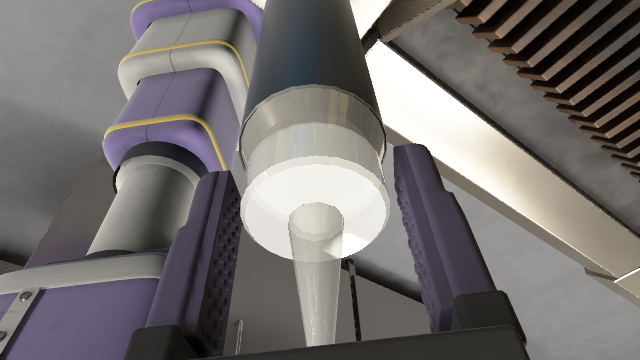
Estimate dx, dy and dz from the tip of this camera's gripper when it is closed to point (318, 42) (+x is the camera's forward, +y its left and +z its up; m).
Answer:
(0.015, -0.001, 0.048)

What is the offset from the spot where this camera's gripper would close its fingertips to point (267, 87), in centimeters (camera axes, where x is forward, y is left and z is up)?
(-0.1, 1.5, 2.9)

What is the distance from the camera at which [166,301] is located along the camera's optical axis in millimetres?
92

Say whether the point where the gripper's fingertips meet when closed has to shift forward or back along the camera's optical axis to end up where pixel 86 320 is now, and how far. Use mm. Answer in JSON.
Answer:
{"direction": "forward", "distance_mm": 183}

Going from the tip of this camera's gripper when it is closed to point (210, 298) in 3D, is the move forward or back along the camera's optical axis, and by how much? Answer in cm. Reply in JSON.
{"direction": "back", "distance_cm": 3.6}

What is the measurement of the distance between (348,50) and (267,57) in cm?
3.0

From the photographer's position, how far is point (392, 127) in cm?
46.3

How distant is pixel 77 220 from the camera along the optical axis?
126.5cm

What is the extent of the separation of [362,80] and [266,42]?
0.048 metres

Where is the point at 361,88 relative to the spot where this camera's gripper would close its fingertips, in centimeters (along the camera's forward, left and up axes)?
(0.2, -1.5, 2.9)

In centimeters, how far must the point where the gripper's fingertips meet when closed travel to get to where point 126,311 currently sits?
25.8

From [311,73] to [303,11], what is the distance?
0.056 meters

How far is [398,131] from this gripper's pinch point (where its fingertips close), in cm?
35.3

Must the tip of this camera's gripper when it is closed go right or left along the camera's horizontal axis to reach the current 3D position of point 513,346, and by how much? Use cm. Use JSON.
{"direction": "right", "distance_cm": 3.2}

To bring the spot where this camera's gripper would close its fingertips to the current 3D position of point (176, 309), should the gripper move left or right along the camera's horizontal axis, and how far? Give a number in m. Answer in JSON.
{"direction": "left", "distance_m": 0.030}

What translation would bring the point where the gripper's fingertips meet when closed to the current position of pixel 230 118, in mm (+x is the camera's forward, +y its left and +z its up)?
(535, 144, 99)

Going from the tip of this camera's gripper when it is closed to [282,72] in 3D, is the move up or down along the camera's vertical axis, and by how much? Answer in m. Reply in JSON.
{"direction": "up", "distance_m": 0.034}

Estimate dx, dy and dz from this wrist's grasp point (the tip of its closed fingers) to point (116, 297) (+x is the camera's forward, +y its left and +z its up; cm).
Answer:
(19.6, 16.1, -9.5)

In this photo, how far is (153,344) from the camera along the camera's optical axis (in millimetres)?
81

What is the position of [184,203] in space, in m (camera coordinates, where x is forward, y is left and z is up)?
(0.503, 0.167, -0.029)
